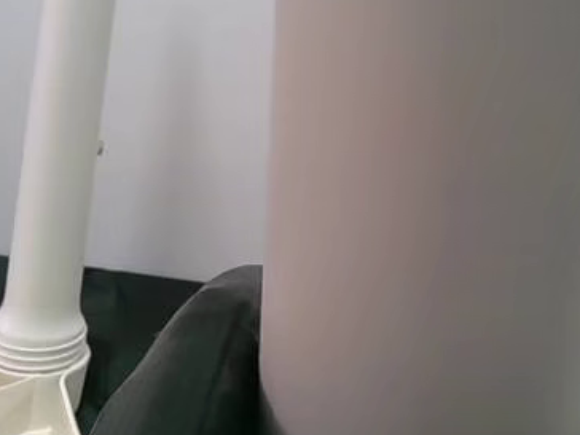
Q1. I'd like the distance from the camera to the spot at pixel (66, 289).
A: 360 millimeters B: 251 millimeters
A1. A: 360 millimeters

Q2. I'd like the distance from the camera to the spot at pixel (131, 214).
A: 353 millimeters B: 535 millimeters
A2. B: 535 millimeters

Q3. I'd like the distance from the camera to the spot at pixel (50, 78).
A: 329 millimeters B: 1713 millimeters C: 988 millimeters D: 570 millimeters
A3. A: 329 millimeters

Q4. I'd like the distance from the camera to the spot at pixel (225, 395).
A: 59 millimeters B: 41 millimeters
A4. A: 59 millimeters

Q5. I'd like the distance from the camera to the spot at pixel (247, 399).
A: 313 millimeters B: 183 millimeters C: 63 millimeters D: 107 millimeters
A5. C: 63 millimeters

Q6. I'd like the distance from the camera to the spot at pixel (61, 16).
A: 322 millimeters B: 153 millimeters C: 35 millimeters D: 73 millimeters
A6. A: 322 millimeters

Q7. I want to know how far the spot at pixel (32, 429) is from the camera.
A: 709 millimeters B: 353 millimeters
A7. B: 353 millimeters

Q8. Give an estimate of the distance between the spot at pixel (247, 399) and the spot at pixel (50, 78).
A: 165 millimeters B: 302 millimeters
A8. B: 302 millimeters

